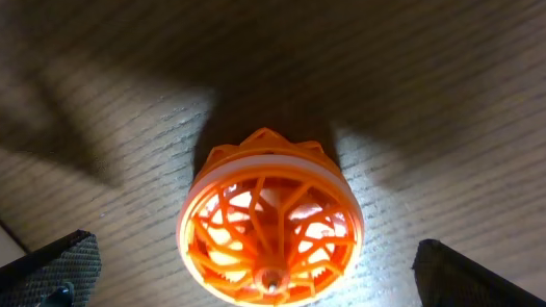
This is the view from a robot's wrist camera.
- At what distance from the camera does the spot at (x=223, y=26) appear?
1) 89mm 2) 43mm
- 1) 89mm
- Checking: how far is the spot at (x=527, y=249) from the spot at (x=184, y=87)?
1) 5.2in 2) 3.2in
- 1) 5.2in
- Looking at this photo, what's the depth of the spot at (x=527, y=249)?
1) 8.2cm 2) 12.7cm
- 2) 12.7cm
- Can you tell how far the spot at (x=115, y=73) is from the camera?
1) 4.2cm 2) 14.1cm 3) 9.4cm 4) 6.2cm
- 3) 9.4cm
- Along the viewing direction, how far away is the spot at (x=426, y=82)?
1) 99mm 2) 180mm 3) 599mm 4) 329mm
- 1) 99mm
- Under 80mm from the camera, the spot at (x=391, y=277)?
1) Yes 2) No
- 2) No
